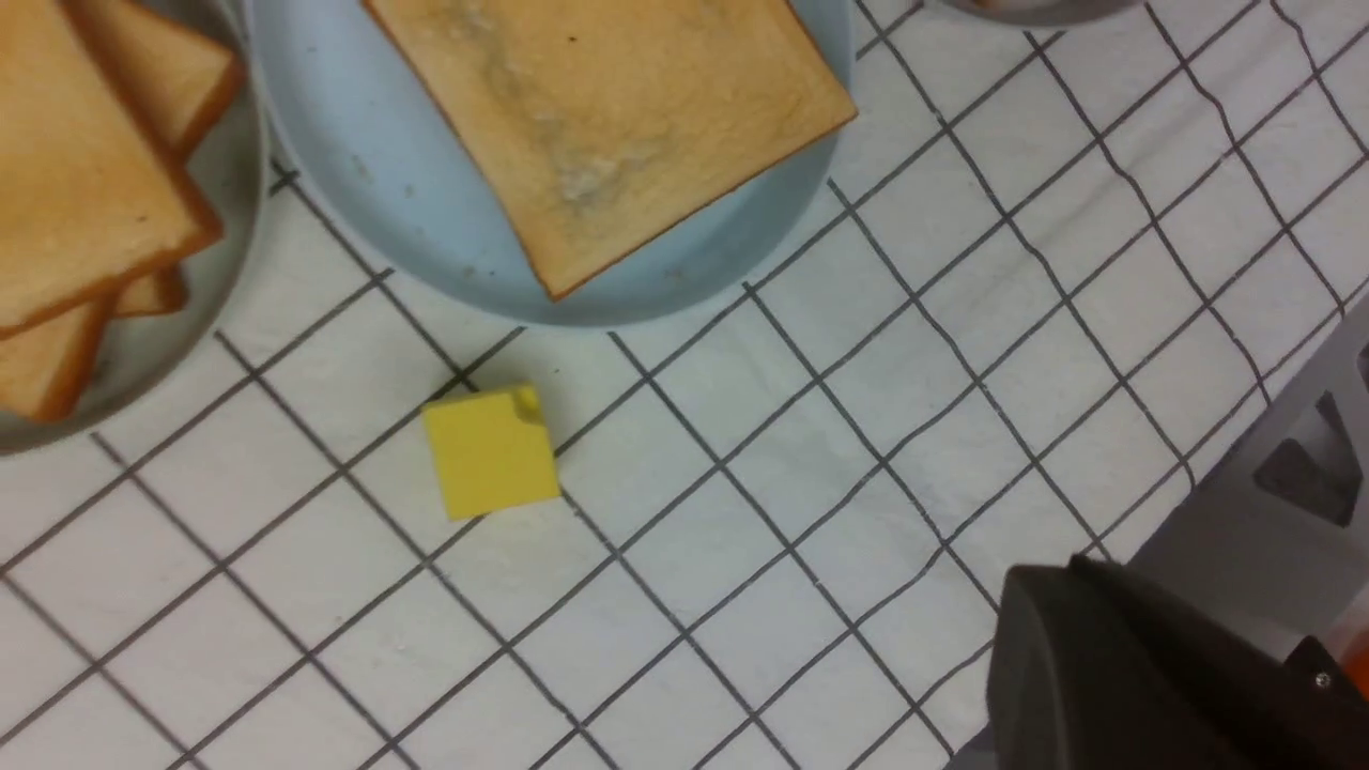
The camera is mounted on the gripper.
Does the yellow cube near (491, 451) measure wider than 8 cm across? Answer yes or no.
no
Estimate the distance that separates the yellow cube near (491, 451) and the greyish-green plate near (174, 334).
approximately 10 cm
